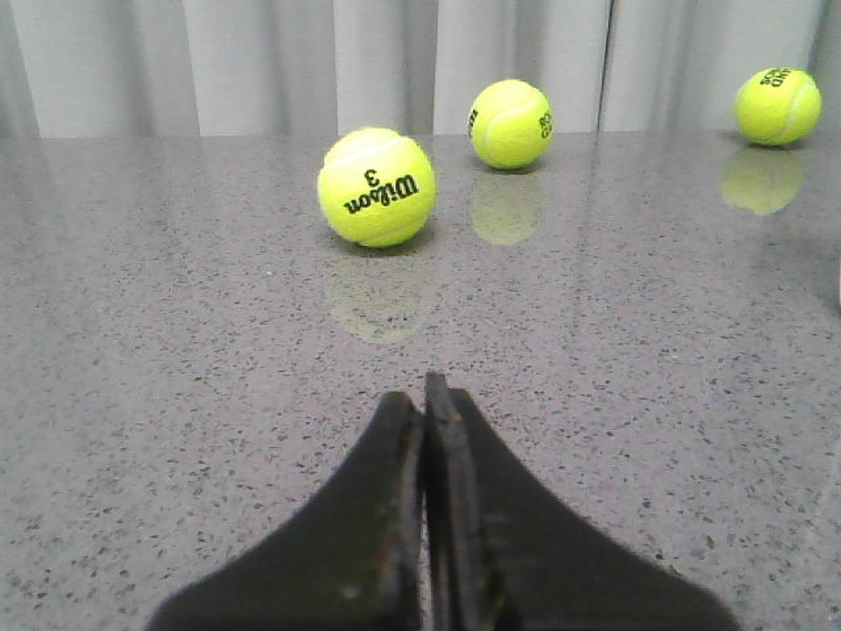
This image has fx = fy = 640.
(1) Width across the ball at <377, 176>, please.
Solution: 6.8 centimeters.
